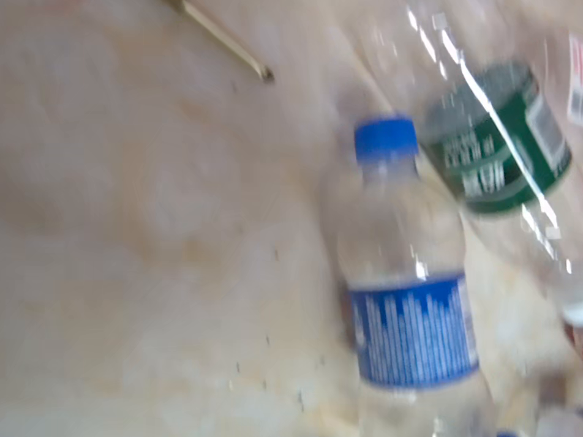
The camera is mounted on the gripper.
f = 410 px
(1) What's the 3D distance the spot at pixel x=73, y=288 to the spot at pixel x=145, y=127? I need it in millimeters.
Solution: Around 64 millimeters.
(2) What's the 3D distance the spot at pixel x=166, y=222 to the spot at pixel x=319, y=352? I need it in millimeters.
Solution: Around 93 millimeters.
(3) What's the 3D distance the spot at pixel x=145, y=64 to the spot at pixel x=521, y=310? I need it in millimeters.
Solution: Around 269 millimeters.
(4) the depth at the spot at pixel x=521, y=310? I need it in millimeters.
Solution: 273 millimeters or so.
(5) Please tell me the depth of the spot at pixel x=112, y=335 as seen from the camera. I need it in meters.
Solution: Approximately 0.17 meters.
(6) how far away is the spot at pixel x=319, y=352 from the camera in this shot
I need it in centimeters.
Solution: It's about 20 centimeters away.
